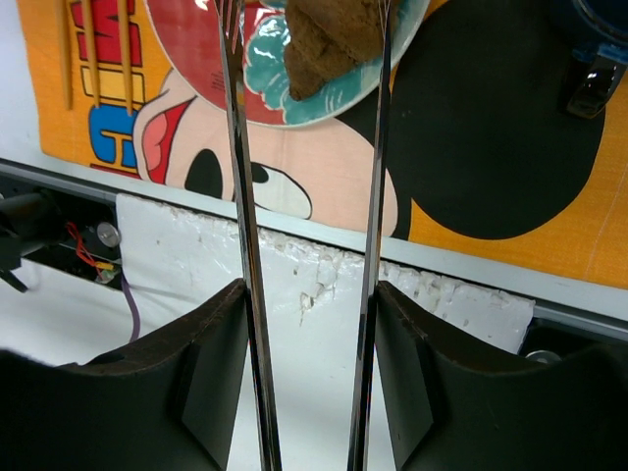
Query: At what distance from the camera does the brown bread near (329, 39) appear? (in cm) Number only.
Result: 23.0
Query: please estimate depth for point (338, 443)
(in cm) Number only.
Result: 42.4
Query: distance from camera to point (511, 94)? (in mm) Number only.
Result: 249
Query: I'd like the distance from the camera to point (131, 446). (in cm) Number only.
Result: 6.0
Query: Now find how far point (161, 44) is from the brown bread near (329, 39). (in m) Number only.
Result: 0.148
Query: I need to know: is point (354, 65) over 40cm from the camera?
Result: No
